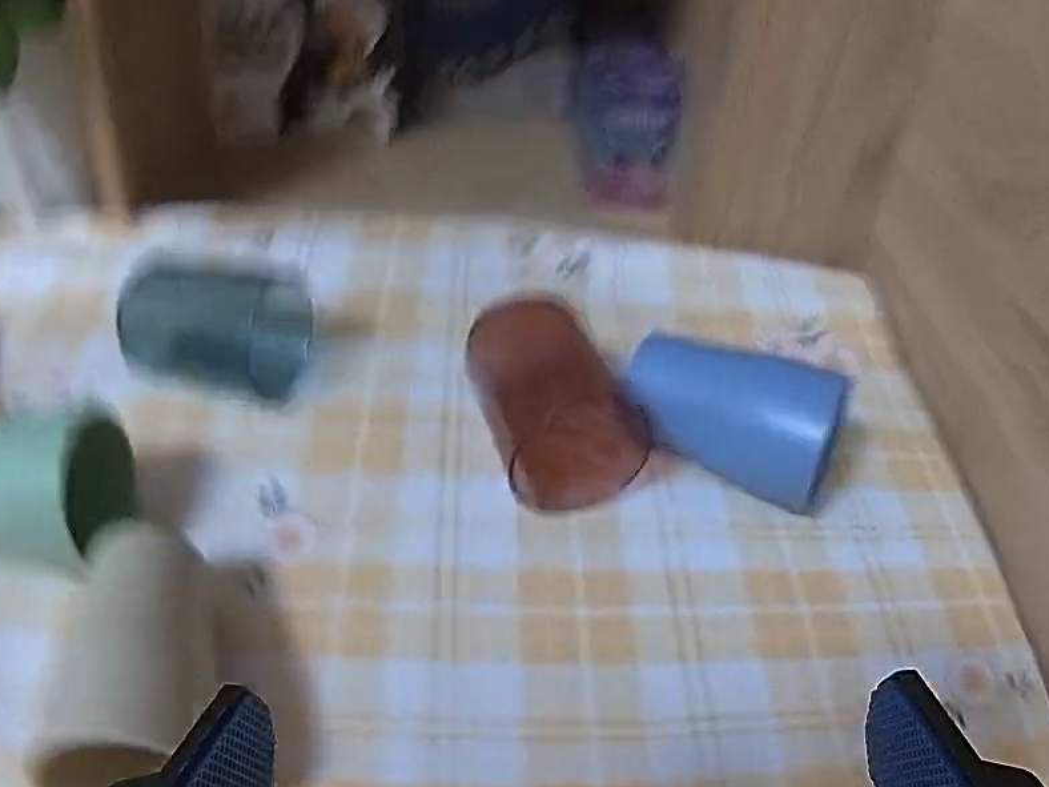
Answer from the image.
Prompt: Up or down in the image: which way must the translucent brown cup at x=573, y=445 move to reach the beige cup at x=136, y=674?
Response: down

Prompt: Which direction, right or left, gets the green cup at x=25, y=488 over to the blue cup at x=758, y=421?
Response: right

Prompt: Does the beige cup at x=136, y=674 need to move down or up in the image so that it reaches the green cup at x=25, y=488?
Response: up

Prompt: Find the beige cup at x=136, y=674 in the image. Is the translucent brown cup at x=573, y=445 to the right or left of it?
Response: right

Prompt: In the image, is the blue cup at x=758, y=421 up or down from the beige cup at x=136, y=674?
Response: up

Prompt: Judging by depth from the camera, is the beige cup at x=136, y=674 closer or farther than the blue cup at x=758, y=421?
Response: closer

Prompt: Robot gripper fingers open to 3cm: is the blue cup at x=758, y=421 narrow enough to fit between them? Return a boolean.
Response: false

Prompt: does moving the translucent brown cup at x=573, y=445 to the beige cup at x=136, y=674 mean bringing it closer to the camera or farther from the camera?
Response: closer

